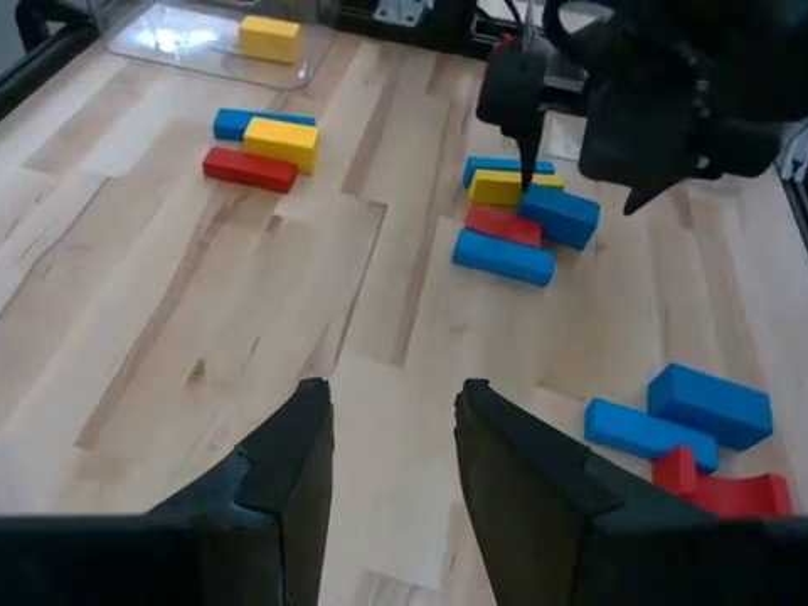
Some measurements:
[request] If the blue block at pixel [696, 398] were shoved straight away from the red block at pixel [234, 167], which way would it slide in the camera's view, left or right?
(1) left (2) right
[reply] (2)
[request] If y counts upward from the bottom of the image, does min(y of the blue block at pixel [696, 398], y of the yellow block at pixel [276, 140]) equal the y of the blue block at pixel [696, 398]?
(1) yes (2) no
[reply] (1)
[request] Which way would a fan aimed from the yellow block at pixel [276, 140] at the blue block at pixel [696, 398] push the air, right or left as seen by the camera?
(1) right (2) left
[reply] (1)
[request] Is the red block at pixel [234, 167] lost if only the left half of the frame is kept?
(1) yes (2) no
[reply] (2)
